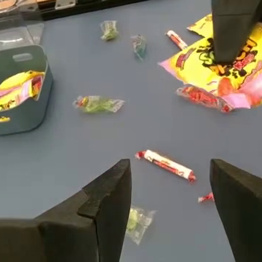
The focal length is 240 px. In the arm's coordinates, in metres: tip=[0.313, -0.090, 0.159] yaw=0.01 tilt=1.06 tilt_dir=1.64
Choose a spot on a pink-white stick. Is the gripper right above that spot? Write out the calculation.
Pink-white stick: at (165, 165)
Where the gripper would land: (175, 259)
Offset right in the picture ~ -0.006 m
Offset up in the picture ~ 0.102 m
Picture right, in the arm's axes = (cos(yaw), sin(yaw)) = (cos(0.01), sin(0.01)) = (1.000, 0.010)
Picture up, in the arm's axes = (-sin(yaw), cos(yaw)) = (-0.010, 1.000)
Move = offset right * picture right + offset up * picture up = -0.006 * (1.000, 0.010) + 0.102 * (-0.010, 1.000) = (-0.007, 0.102) m
Goal = tip + move = (0.313, -0.090) + (-0.007, 0.102) = (0.306, 0.012) m
Length of the move = sqrt((-0.007)**2 + 0.102**2) = 0.102 m
Lined up (within 0.02 m)? 0.102 >= 0.02, so no
